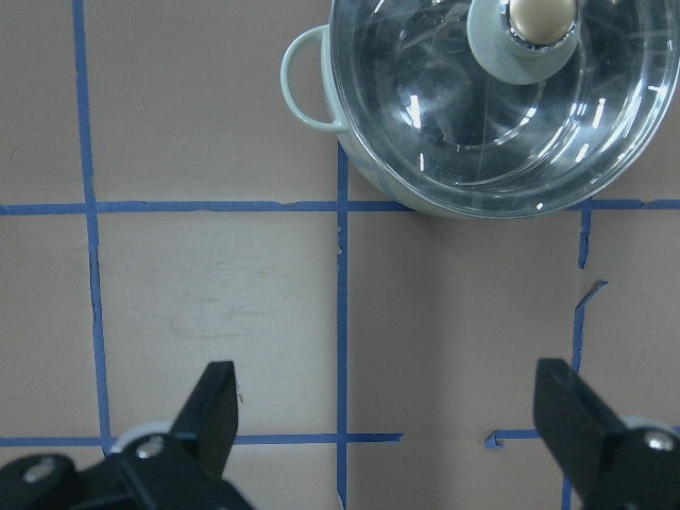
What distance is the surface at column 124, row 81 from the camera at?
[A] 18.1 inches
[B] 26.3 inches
[A]
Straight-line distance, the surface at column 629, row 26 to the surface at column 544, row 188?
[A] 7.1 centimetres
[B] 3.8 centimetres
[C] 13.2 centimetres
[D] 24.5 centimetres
[C]
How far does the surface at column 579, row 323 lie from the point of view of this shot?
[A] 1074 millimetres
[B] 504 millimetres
[B]
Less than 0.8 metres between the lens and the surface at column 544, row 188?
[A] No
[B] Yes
[B]
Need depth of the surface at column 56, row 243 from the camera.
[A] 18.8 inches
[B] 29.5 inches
[A]
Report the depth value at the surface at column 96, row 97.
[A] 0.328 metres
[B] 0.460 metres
[B]
